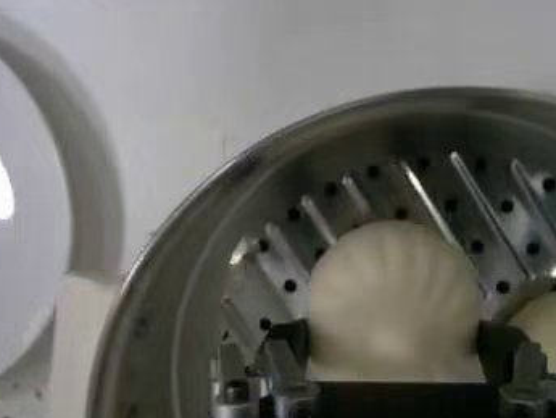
Operator: Along the viewing direction, how far away is pixel x=150, y=226, in mm? Roughly is fine. Write numbers in words.
Robot: four hundred fifty-one millimetres
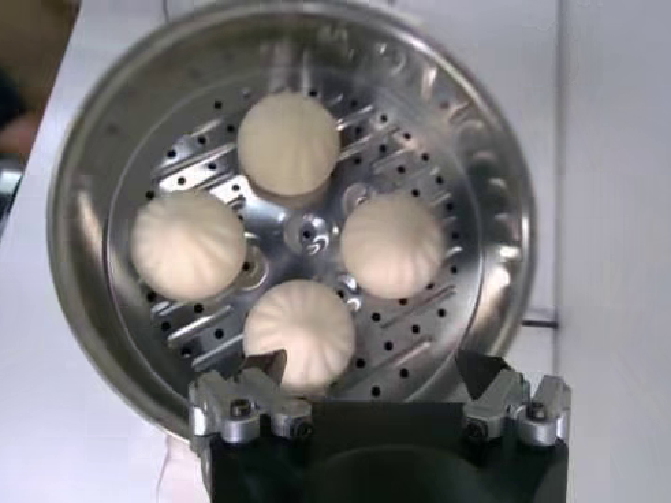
Operator: Along the viewing direction, how far away is the steamer located at x=498, y=219, in mm? Roughly is fine. Write numbers in words.
Robot: three hundred twenty-one millimetres
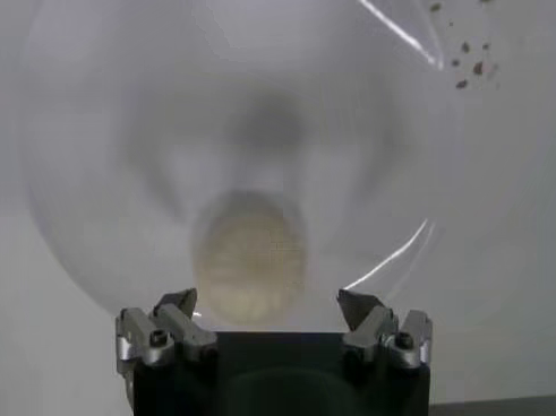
Operator: Along the viewing direction, how far away is pixel x=49, y=271, in mm? Roughly is fine. Write numbers in words.
Robot: two hundred seventy-two millimetres
